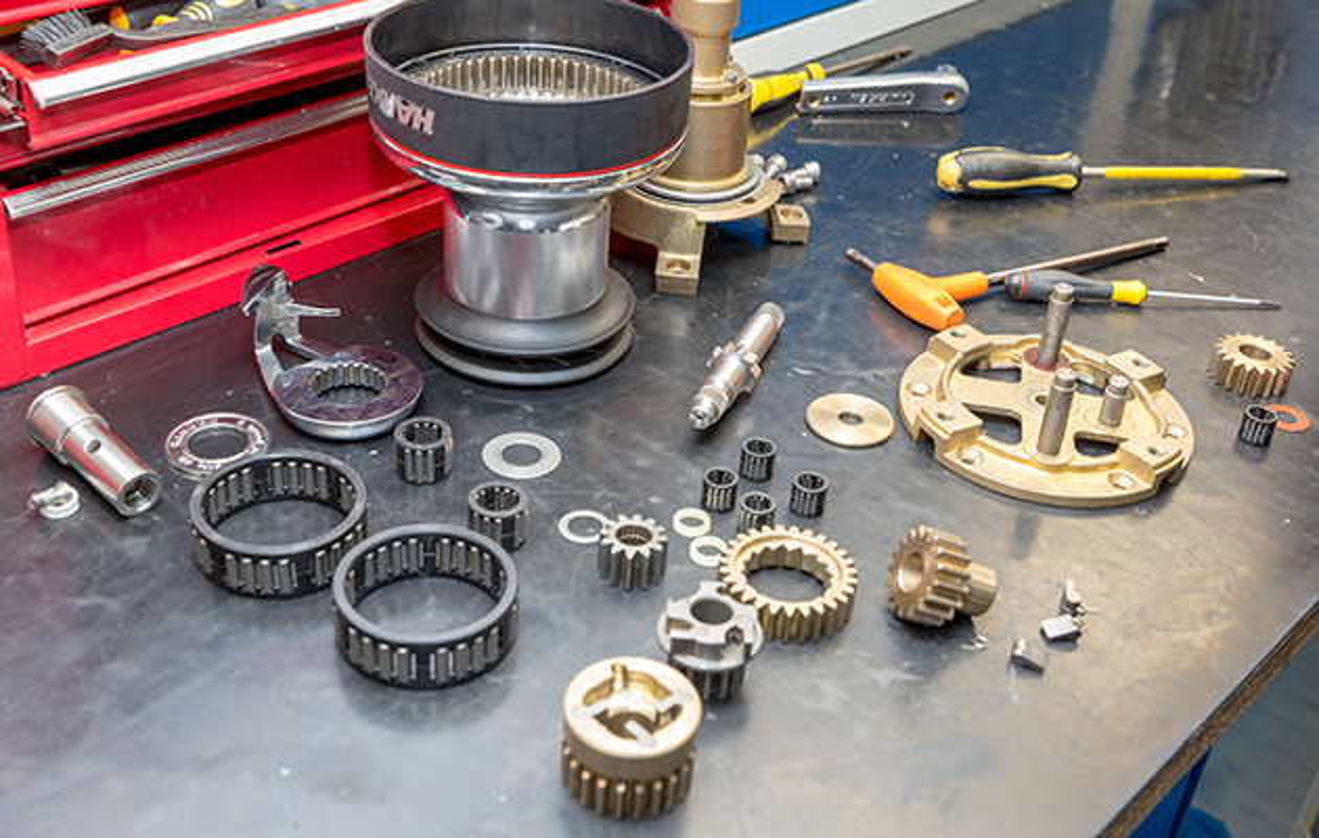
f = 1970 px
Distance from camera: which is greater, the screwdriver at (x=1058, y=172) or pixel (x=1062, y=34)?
The farther one is pixel (x=1062, y=34).
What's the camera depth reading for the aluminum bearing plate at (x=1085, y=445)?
43.9in or so.
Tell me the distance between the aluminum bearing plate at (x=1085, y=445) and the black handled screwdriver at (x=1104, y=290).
Approximately 6.3in.
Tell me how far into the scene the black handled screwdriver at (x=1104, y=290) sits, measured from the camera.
48.8in.
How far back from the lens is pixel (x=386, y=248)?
Maybe 48.7in.
